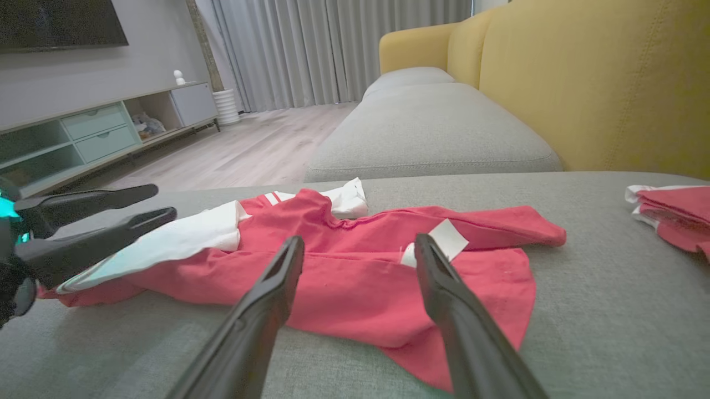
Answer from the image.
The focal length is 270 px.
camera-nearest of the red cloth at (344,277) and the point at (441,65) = The red cloth at (344,277).
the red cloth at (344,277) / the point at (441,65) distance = 2676 mm.
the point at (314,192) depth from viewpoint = 241 mm.
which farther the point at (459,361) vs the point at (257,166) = The point at (257,166).
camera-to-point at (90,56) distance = 1907 mm.
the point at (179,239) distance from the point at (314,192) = 120 mm.
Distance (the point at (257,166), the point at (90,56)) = 1613 mm.
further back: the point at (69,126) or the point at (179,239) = The point at (69,126).
